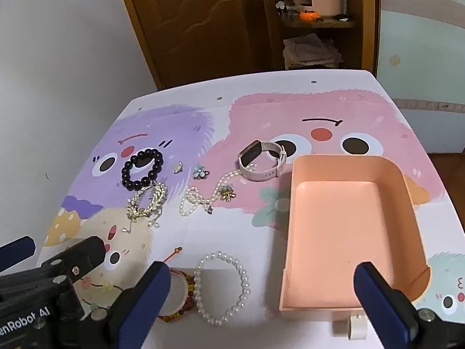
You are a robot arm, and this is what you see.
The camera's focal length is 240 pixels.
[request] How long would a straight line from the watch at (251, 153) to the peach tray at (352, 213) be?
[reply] Looks like 6.3 inches.
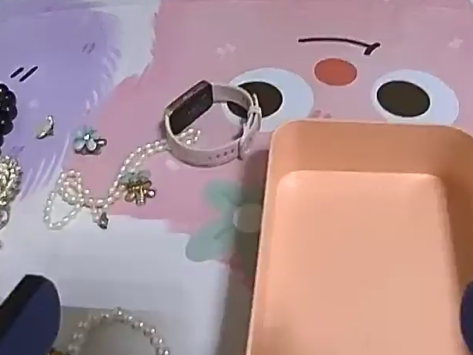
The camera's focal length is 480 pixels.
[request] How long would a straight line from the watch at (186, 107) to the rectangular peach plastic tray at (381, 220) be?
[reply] Looks like 6.0 inches.
